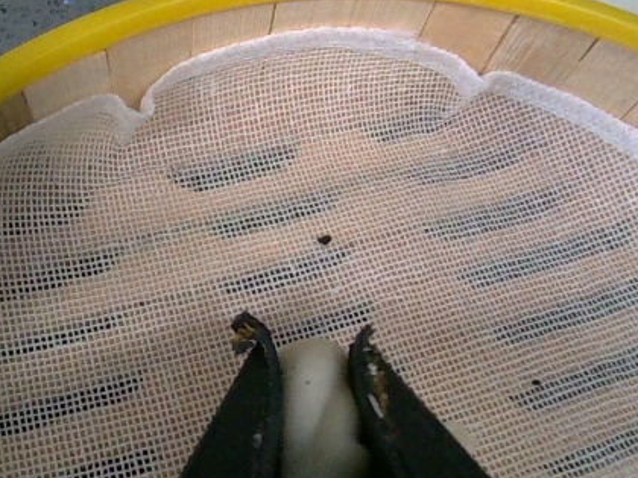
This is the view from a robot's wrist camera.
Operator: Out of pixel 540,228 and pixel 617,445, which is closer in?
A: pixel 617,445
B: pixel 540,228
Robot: A
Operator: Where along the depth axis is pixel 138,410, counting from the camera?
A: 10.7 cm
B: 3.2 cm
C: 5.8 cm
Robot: A
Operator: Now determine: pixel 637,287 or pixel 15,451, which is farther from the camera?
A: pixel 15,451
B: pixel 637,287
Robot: B
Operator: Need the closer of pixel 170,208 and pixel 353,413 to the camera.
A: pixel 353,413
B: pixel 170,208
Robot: A
